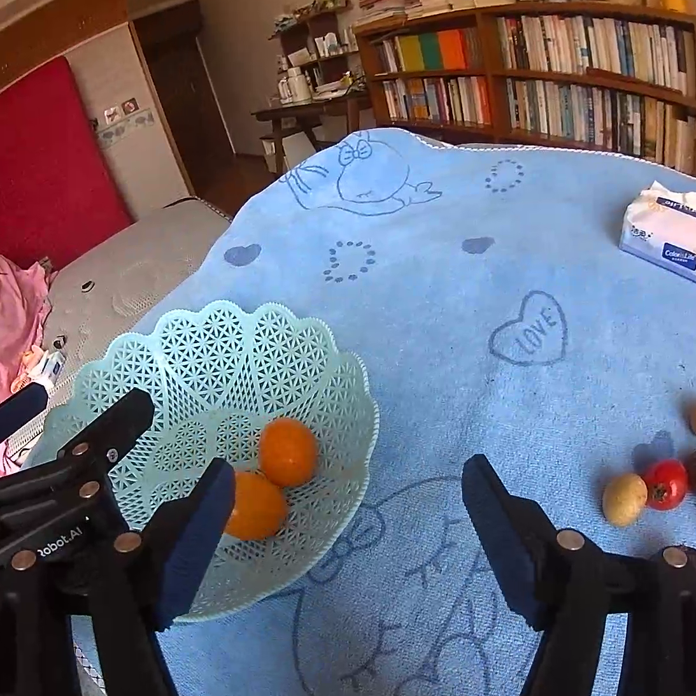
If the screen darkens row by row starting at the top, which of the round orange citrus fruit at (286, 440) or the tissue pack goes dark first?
The tissue pack
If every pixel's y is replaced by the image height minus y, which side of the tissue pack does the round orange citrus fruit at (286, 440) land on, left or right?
Left
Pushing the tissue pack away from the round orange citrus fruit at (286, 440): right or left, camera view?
Right
